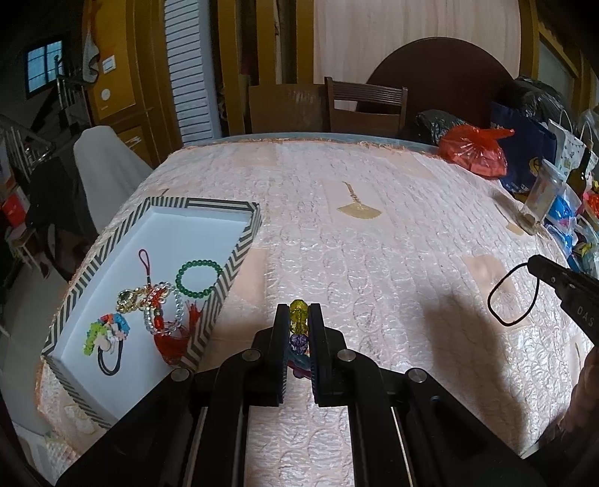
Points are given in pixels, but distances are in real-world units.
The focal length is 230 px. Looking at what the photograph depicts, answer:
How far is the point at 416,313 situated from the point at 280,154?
17.86 inches

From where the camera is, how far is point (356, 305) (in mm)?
244

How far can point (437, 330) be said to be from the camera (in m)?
0.217

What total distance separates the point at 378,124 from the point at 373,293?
3.039 feet

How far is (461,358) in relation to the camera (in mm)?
189

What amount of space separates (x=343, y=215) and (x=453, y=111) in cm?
117.1

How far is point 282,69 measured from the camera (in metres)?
0.857

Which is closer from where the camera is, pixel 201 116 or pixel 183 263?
pixel 183 263

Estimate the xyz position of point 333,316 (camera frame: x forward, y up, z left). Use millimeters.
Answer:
(236, -69, -35)

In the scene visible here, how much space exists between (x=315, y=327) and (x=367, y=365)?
0.030 meters

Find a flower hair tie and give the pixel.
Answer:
(109, 333)

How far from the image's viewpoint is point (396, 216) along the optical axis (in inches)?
14.00

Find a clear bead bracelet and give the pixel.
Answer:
(165,313)

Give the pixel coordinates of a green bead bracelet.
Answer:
[197,279]

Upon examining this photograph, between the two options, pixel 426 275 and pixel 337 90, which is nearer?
pixel 426 275

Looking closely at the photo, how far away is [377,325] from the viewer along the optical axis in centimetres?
22.6

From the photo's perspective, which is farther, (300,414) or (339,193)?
(339,193)

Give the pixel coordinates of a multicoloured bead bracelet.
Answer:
(298, 318)

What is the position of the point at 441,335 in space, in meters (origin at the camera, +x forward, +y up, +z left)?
(0.212, -0.094, -0.159)

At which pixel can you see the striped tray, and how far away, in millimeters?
(210,318), 211 millimeters

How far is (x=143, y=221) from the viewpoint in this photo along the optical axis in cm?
34.2

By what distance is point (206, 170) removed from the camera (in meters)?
0.475
